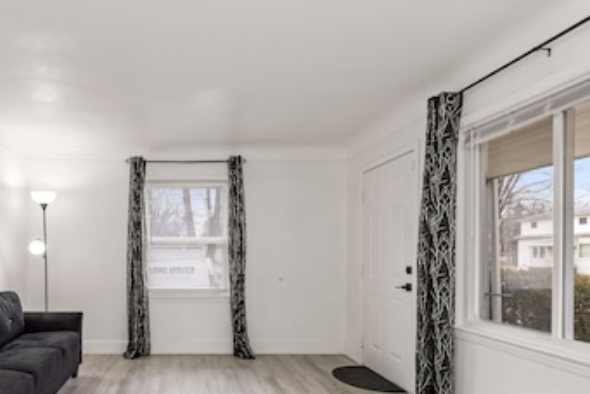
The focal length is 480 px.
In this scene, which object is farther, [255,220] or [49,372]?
[255,220]

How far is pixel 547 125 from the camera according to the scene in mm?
3388

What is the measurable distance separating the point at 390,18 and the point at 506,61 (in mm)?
923

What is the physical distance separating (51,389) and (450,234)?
318 cm

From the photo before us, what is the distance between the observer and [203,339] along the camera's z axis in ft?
18.5

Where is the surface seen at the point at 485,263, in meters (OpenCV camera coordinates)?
(1.31, 0.51, 3.78)

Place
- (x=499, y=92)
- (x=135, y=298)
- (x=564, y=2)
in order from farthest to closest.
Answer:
(x=135, y=298)
(x=499, y=92)
(x=564, y=2)

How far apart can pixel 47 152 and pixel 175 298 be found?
91.9 inches

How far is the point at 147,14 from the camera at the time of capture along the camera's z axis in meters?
2.59

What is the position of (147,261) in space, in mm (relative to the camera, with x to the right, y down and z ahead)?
(-1803, 788, 5618)

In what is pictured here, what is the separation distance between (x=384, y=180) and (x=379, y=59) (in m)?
1.85

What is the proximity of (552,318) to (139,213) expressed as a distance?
4.07 metres

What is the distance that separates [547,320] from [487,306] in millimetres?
566

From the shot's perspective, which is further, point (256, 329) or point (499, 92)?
point (256, 329)

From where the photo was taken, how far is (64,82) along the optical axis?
3435 mm

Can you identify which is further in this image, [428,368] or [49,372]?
[428,368]

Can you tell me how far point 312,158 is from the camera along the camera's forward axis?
614cm

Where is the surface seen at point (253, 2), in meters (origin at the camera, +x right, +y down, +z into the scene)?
(-0.24, -0.96, 2.59)

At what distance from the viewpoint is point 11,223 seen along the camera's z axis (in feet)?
15.7

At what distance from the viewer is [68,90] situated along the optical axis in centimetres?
361

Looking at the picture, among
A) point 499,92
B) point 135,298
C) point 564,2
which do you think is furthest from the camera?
point 135,298

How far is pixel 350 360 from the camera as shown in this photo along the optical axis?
561 centimetres

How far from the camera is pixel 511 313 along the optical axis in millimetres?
3523
